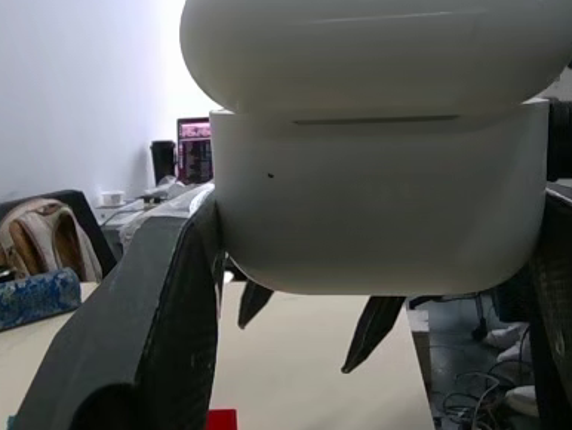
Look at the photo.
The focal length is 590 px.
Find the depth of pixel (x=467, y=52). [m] 0.071 metres or so.
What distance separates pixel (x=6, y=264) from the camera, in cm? 129.7 centimetres.
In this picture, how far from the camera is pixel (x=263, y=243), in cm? Pixel (x=263, y=243) sits about 9.3 centimetres away.
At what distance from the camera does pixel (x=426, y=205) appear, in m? About 0.086 metres from the camera.
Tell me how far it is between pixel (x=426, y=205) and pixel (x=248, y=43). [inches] About 1.4 inches.
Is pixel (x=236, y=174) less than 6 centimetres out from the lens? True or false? false
